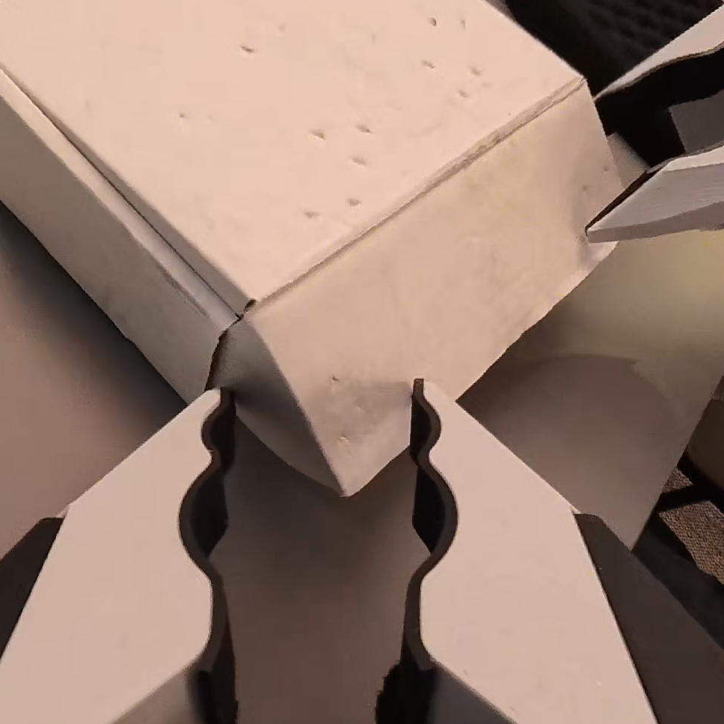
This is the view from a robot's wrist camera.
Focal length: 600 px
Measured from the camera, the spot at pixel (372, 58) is 184 millimeters away.
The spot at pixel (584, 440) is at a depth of 228 millimeters.
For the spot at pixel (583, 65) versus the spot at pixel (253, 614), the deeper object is the spot at pixel (583, 65).
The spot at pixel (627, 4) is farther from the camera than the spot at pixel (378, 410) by 191 millimeters.
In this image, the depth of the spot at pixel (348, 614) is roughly 167 millimeters.
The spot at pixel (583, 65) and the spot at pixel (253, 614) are 298 millimeters apart.
